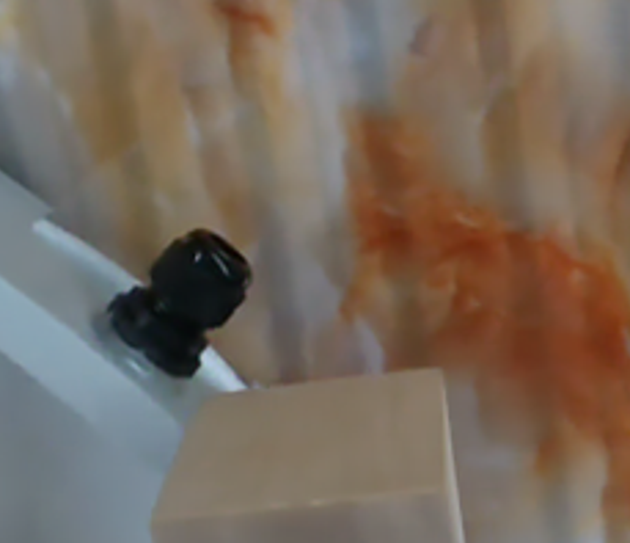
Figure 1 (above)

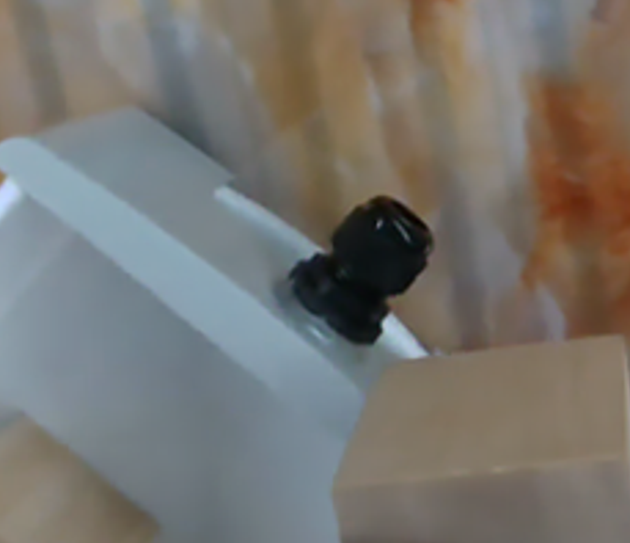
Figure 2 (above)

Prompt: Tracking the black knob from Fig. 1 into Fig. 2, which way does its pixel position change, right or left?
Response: right

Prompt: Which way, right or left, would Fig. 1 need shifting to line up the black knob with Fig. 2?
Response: right

